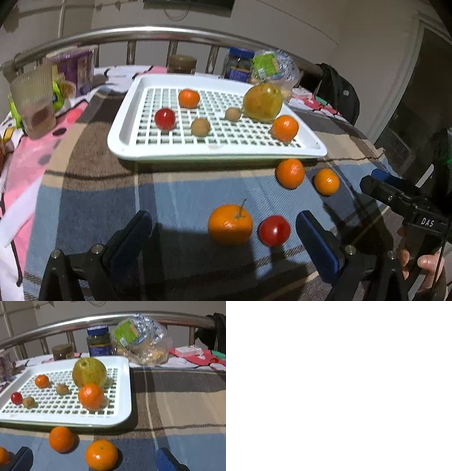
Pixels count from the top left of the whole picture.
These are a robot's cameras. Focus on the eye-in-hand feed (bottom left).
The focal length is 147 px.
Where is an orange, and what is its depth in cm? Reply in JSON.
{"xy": [101, 456], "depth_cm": 16.5}
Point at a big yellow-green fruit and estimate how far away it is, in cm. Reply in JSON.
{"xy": [90, 372], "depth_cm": 26.8}
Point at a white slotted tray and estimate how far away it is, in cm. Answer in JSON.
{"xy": [125, 398], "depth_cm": 23.5}
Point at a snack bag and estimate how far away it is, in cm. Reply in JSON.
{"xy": [141, 341], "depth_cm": 37.1}
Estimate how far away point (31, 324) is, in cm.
146.4
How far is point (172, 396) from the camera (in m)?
0.267
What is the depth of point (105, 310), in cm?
135.3
